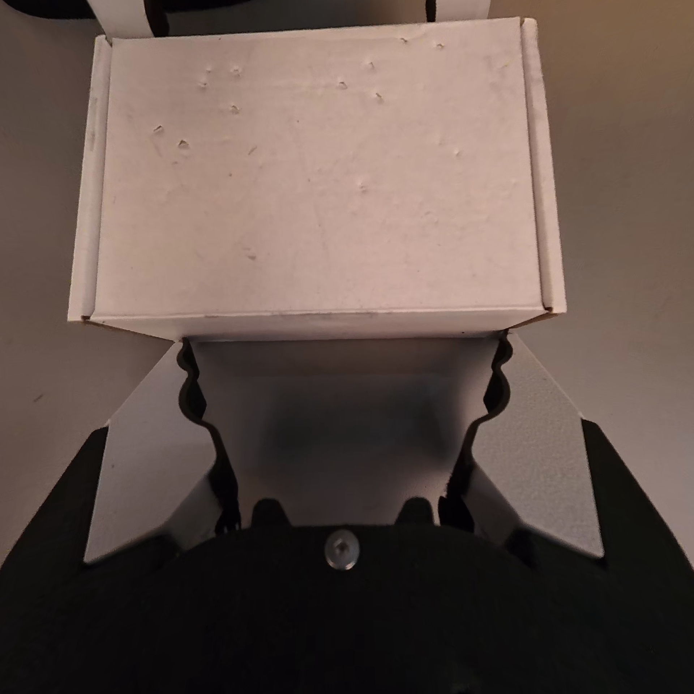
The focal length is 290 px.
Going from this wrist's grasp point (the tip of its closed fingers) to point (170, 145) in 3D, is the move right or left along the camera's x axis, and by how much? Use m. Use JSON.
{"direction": "left", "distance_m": 0.058}

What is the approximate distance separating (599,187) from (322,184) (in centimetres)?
15.0

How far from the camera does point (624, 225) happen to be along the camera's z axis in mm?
147

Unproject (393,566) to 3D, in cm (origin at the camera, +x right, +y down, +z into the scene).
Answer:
(0.8, 3.6, 4.8)

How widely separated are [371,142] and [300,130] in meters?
0.024

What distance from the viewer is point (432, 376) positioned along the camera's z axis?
5.59 inches

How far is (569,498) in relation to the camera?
0.202 feet

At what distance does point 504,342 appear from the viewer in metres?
0.113

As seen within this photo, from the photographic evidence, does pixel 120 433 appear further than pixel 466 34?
No

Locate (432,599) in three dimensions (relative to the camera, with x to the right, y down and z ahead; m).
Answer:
(0.013, 0.039, 0.045)

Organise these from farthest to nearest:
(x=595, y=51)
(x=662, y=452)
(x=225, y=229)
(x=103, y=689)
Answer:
(x=595, y=51) → (x=662, y=452) → (x=225, y=229) → (x=103, y=689)

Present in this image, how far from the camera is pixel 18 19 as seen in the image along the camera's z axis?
0.169 m

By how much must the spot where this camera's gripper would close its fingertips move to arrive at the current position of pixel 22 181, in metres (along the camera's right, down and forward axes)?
(-0.175, -0.077, 0.005)

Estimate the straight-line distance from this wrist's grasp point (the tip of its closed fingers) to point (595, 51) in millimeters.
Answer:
199

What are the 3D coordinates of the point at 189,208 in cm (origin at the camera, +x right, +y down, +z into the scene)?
(-5.2, -4.6, 9.6)

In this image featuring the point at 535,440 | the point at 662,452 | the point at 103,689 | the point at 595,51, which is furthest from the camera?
the point at 595,51

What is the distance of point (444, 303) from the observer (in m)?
0.092

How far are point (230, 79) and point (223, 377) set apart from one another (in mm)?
118

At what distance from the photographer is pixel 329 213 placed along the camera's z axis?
0.095m

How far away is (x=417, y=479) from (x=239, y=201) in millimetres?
137

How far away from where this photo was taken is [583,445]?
0.073 metres

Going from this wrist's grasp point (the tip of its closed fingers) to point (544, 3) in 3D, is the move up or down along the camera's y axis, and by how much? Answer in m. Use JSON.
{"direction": "up", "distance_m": 0.176}

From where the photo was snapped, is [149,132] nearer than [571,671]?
No

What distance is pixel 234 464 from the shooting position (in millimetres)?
140

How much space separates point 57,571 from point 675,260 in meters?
0.246

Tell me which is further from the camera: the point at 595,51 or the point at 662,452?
the point at 595,51
